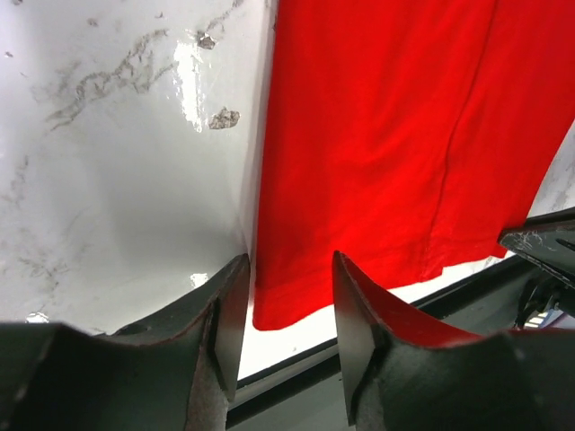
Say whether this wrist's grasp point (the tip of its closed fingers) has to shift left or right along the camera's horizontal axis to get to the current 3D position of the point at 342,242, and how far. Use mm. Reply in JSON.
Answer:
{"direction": "right", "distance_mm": 26}

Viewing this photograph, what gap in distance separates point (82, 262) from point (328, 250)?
0.10 meters

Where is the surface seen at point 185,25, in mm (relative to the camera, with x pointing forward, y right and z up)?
(101, -31, 55)

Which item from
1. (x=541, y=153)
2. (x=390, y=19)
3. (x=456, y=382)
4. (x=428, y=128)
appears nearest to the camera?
(x=456, y=382)

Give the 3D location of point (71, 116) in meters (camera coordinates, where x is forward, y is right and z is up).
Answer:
(0.096, -0.061, 0.028)

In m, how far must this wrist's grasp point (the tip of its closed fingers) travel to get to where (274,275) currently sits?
0.01

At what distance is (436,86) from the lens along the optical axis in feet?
0.54

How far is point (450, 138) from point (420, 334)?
0.494 feet

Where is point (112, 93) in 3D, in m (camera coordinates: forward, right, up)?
(0.099, -0.051, 0.035)

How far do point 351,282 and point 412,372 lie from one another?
0.06 meters

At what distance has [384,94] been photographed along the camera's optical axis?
0.15 metres

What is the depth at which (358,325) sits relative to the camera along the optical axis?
0.276 ft

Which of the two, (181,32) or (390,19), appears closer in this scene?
(181,32)

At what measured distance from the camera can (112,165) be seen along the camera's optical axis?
107mm

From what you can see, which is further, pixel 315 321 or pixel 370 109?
pixel 315 321

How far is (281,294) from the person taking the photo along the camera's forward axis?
6.37 inches

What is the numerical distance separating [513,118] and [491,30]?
0.220ft

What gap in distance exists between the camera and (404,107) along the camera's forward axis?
159mm

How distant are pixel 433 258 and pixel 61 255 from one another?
198 millimetres

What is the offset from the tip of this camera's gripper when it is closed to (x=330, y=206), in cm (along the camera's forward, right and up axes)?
(0.9, 1.9, 2.3)

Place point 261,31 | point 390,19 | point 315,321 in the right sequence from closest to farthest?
point 261,31
point 390,19
point 315,321

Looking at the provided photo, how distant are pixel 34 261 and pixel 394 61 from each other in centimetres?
15.0

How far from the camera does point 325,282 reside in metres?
0.18

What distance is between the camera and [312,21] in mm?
119

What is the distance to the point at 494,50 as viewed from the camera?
0.18 meters

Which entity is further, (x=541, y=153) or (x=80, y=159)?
(x=541, y=153)

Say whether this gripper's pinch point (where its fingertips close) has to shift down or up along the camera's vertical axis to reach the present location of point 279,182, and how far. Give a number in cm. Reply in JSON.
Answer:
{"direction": "up", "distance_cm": 3.2}
